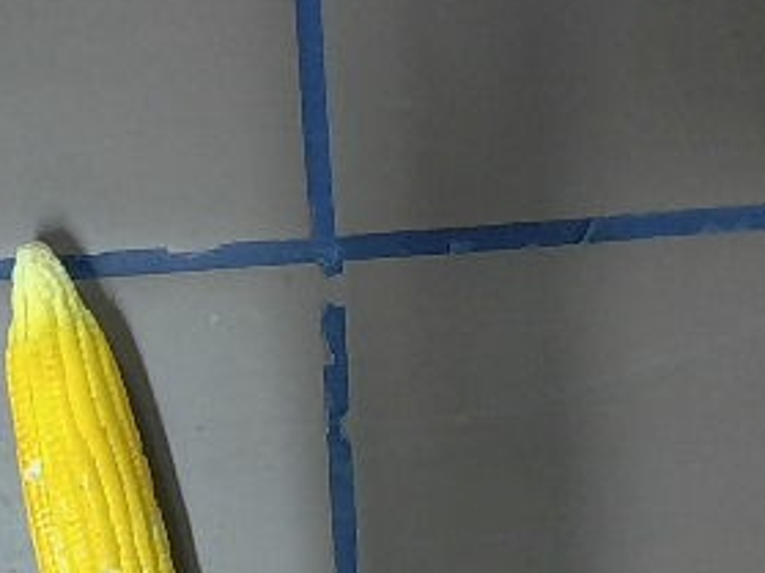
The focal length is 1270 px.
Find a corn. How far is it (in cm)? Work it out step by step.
Location: (100, 533)
Edges: (23, 490), (147, 464)
Apparent span = sqrt((147 - 23)^2 + (490 - 464)^2) = 127 px
True span: about 4.9 cm
Distance = focal length * true span / apparent span = 1270 * 4.9 / 127 = 49.0 cm
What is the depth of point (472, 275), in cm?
50.4
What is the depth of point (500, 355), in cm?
51.0
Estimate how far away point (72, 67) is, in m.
0.49
